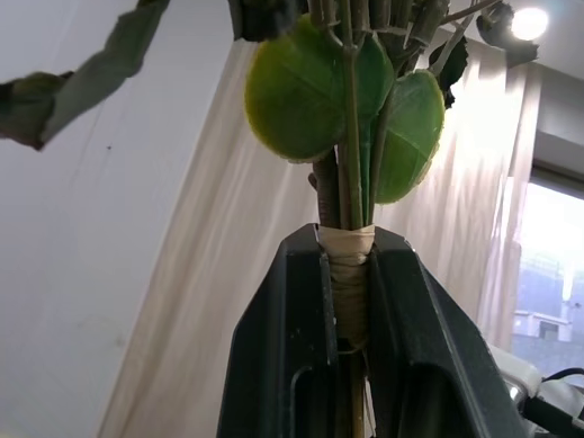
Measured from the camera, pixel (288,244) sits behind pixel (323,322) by 2.1 cm.
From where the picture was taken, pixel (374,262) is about 8.2 cm away.
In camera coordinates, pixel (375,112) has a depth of 8.3 cm.
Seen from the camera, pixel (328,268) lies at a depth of 7.9 cm.
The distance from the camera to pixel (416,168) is 9.0 cm.
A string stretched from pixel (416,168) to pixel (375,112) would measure 1.6 cm.
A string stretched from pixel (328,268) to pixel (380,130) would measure 2.9 cm.
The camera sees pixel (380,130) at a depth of 8.5 cm.
